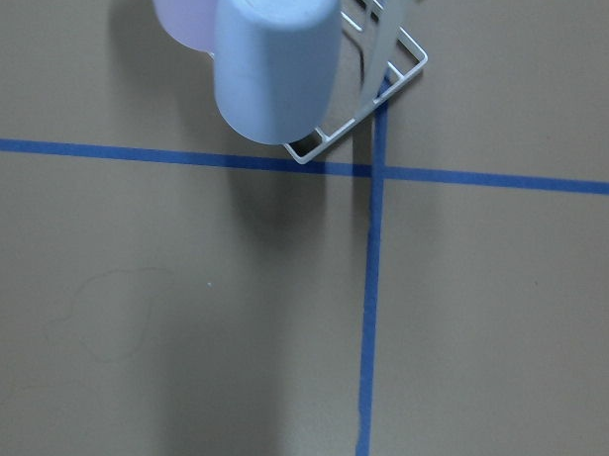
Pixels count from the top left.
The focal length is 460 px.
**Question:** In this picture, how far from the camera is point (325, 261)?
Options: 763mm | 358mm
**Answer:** 358mm

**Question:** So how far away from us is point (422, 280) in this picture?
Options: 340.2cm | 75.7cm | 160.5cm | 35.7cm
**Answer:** 35.7cm

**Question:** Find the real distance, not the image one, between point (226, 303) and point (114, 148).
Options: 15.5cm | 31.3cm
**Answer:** 15.5cm

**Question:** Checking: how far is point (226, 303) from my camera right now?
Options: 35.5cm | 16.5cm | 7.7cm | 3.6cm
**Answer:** 35.5cm

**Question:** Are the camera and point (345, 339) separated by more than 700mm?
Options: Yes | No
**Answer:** No

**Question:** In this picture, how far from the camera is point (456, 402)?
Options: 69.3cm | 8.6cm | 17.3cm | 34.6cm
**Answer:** 34.6cm

